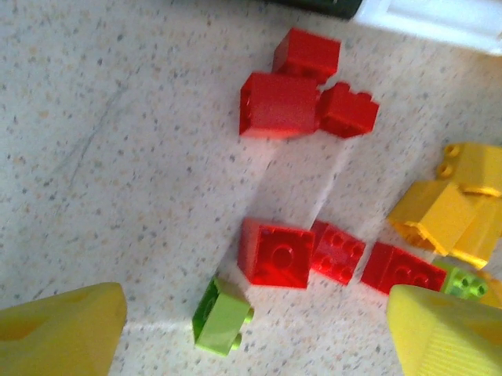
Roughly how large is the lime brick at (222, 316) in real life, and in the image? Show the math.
Physical span ≈ 3.7 cm
Edge pixels: (206, 350), (237, 287)
Span in the image = √((237 − 206)² + (350 − 287)²) = 70 px
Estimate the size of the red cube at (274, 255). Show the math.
Physical span ≈ 3.3 cm
Edge pixels: (270, 285), (279, 224)
Span in the image = √((279 − 270)² + (285 − 224)²) = 62 px
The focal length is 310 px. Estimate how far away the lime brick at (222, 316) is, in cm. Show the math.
Distance = focal length × physical span / span in the image = 310 × 3.7 / 70 = 16.4 cm
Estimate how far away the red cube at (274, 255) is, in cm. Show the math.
Distance = focal length × physical span / span in the image = 310 × 3.3 / 62 = 16.5 cm
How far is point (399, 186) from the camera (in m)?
0.225
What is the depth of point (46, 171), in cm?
17.0
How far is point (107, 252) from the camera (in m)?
0.179
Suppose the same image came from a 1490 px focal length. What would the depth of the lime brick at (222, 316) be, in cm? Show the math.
Distance = focal length × physical span / span in the image = 1490 × 3.7 / 70 = 78.8 cm
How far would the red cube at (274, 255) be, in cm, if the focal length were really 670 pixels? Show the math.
Distance = focal length × physical span / span in the image = 670 × 3.3 / 62 = 35.7 cm
